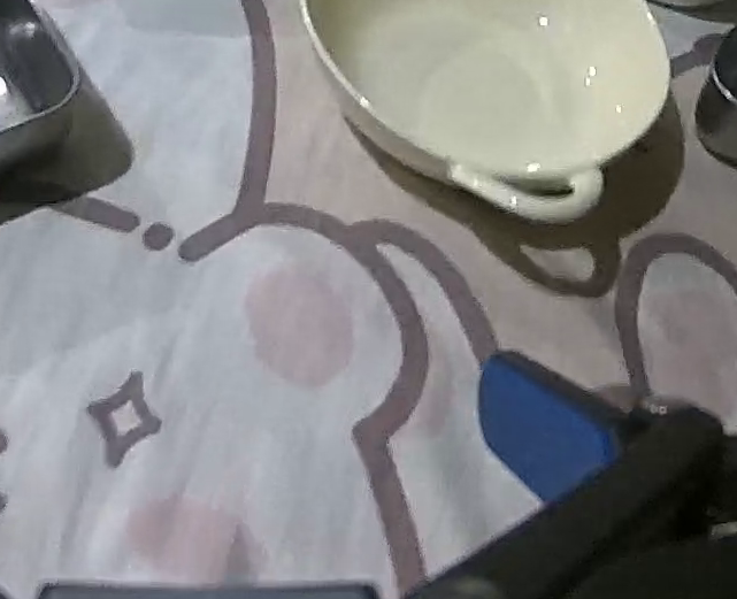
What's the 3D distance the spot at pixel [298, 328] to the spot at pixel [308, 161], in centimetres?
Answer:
8.5 centimetres
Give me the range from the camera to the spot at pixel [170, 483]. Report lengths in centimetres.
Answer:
29.2 centimetres
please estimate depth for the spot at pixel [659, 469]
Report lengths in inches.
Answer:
3.2 inches
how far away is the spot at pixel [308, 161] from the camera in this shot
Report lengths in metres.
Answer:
0.377 metres
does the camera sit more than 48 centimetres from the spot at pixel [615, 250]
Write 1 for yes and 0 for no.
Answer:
0
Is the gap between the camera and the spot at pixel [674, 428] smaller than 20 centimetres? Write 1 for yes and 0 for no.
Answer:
1
